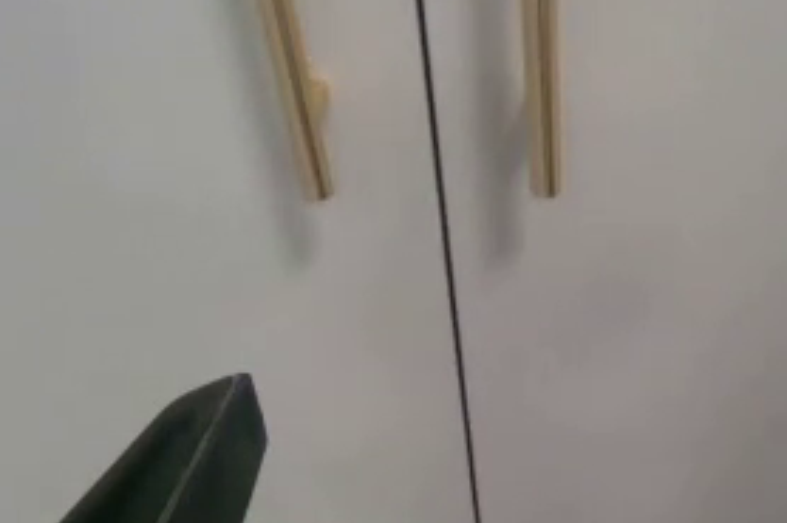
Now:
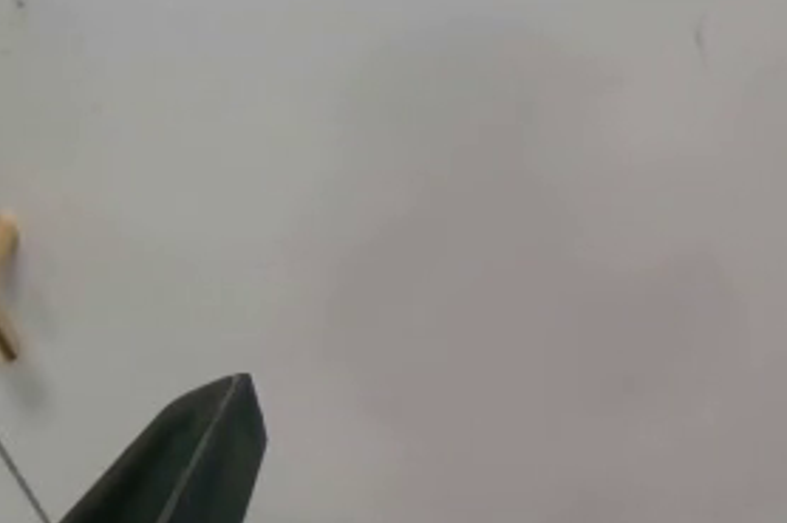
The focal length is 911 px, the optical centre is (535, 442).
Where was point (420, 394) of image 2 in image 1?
out of view
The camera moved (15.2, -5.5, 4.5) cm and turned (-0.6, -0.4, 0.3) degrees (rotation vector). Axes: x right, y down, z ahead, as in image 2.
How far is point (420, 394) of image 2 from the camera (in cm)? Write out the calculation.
Match in image 1: out of view, so can't triangulate
Depth by eye ≈ 30.2 cm
